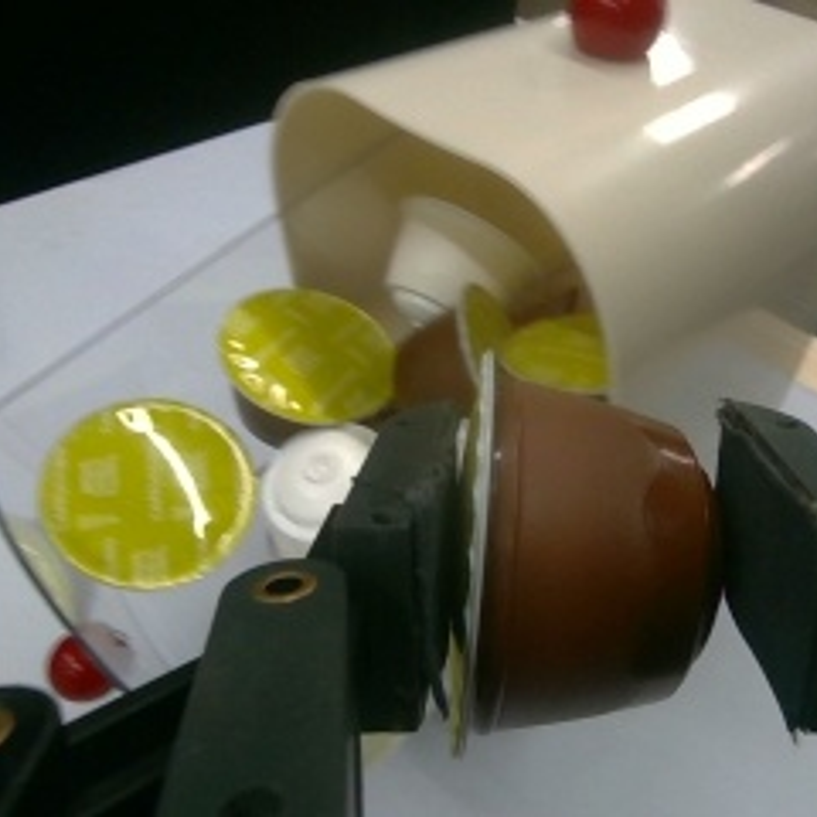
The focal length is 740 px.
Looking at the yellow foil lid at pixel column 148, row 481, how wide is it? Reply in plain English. From the image, the width of the yellow foil lid at pixel column 148, row 481 is estimated at 5.0 centimeters.
